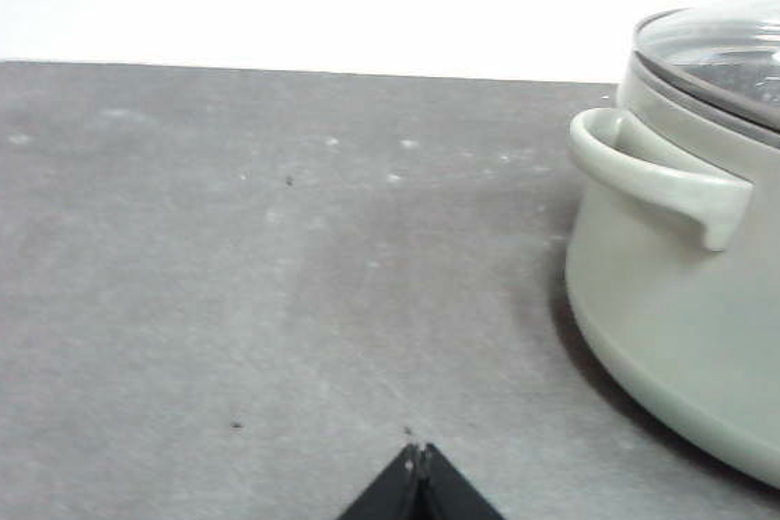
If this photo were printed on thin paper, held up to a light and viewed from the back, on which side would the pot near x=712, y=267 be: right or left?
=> left
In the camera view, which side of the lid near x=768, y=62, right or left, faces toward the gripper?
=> left
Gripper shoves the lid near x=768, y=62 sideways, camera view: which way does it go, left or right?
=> right
